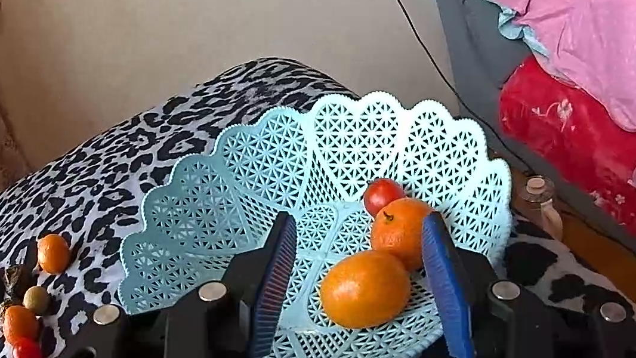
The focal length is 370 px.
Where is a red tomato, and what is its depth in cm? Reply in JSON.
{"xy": [381, 193], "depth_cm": 22.0}
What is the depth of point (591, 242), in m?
0.864
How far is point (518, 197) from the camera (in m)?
0.940
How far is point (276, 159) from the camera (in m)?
0.274
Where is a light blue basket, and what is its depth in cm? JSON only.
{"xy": [308, 166], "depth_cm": 27.4}
